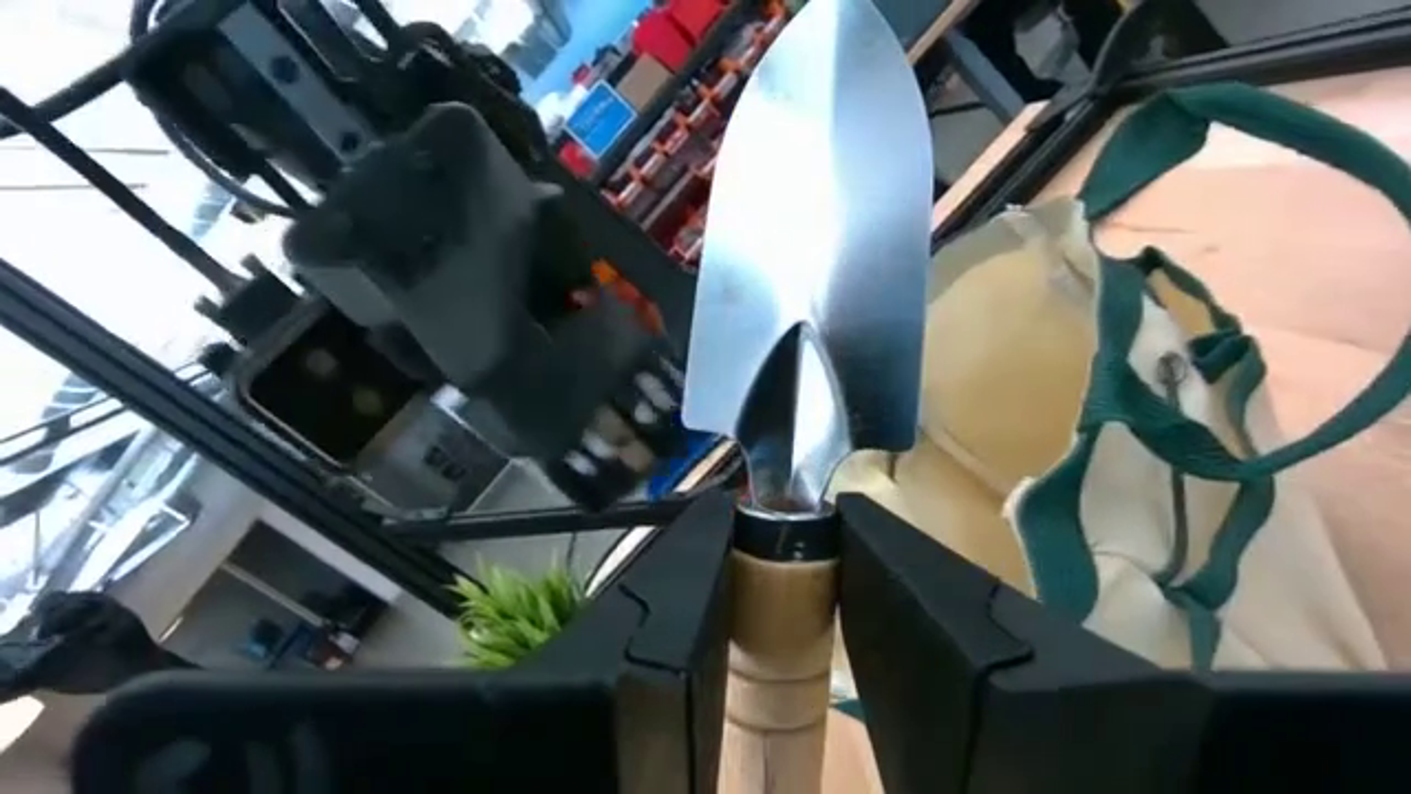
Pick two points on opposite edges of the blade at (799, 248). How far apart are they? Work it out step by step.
Real size ≈ 3.2 cm
Opposite edges: (704, 242), (926, 258)
Apparent size = √((926 − 704)² + (258 − 242)²) = 223 px
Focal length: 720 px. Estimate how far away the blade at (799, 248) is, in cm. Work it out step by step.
Distance from the camera = focal length × real size / apparent size = 720 × 3.2 / 223 = 10.3 cm
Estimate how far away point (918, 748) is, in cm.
7.3
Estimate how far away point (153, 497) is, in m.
4.056
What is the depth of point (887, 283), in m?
0.099
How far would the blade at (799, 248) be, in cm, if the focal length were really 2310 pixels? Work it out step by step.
Distance from the camera = focal length × real size / apparent size = 2310 × 3.2 / 223 = 33.1 cm
